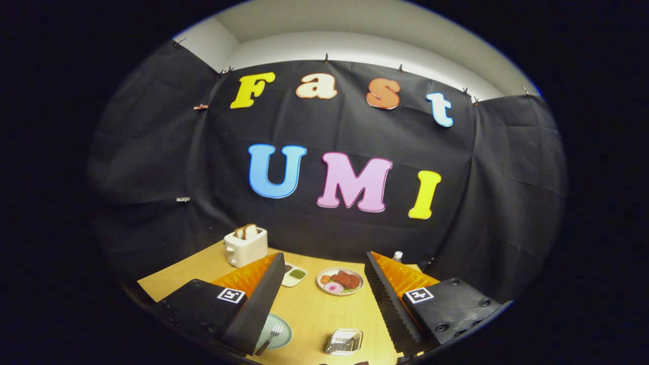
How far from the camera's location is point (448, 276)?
0.673 metres

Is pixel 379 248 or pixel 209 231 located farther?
pixel 209 231

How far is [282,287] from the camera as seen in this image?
530 millimetres

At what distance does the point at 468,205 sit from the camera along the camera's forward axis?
0.713 meters

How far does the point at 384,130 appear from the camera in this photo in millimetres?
766

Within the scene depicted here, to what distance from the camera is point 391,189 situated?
794 mm

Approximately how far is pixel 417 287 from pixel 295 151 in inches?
32.47

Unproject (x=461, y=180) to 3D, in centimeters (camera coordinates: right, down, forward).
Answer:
(78.9, -5.8, 74.9)

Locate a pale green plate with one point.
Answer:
(282, 335)

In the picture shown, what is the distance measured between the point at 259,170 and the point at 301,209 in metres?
0.330

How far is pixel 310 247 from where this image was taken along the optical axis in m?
0.862

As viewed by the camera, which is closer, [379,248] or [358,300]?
[358,300]

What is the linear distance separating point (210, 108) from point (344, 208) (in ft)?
3.970

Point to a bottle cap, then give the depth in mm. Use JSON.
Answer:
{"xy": [398, 255], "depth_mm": 519}

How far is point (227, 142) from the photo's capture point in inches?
33.13

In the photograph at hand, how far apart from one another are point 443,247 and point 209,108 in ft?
6.291

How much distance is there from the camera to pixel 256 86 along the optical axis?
79.1 centimetres

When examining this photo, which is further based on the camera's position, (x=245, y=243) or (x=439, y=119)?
(x=439, y=119)

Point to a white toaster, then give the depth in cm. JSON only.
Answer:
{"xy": [246, 246], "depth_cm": 59.2}

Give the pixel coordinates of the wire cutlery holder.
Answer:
(344, 341)

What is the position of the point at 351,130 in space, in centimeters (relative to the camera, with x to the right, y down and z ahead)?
(11.5, -33.8, 78.1)
